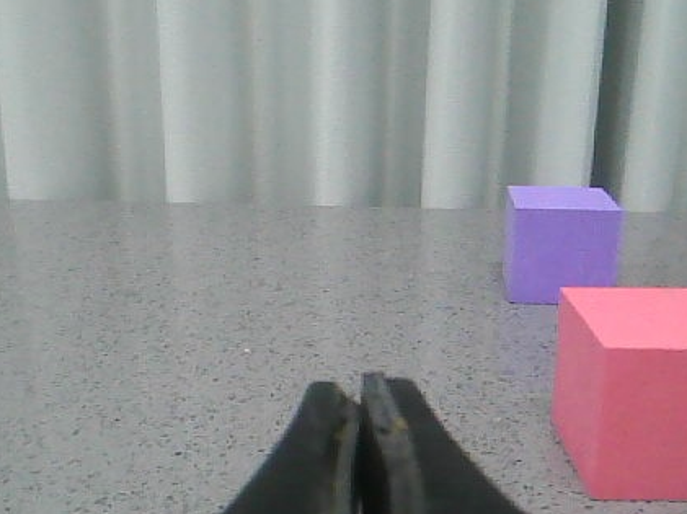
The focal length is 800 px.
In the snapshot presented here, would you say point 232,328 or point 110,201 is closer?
point 232,328

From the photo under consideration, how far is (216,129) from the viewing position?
2.355 ft

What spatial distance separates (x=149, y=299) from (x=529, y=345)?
0.227 meters

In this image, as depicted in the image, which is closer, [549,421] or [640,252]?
[549,421]

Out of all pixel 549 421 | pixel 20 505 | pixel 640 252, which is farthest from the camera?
pixel 640 252

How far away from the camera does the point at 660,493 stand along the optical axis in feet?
0.955

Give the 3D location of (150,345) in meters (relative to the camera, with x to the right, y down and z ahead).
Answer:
(-0.101, 0.046, 0.424)

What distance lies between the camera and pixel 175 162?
28.02 inches

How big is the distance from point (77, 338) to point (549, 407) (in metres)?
0.246

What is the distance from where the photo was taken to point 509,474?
0.307m

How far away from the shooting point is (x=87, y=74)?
723 millimetres

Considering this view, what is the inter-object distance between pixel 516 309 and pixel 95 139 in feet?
1.471

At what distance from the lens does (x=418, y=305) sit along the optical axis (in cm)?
47.9

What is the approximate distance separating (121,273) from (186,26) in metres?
0.254

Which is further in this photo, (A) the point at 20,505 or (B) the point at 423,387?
(B) the point at 423,387

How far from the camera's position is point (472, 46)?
674mm

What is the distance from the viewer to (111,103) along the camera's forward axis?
2.421 ft

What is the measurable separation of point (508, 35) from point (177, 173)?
313 millimetres

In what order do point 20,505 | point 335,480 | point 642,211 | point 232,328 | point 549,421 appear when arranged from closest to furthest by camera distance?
point 335,480
point 20,505
point 549,421
point 232,328
point 642,211

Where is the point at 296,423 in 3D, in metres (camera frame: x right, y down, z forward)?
(-0.006, 0.022, 0.104)

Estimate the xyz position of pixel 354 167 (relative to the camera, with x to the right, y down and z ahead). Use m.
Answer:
(0.010, -0.081, 0.716)

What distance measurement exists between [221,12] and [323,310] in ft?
1.119

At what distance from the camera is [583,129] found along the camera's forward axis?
0.683m
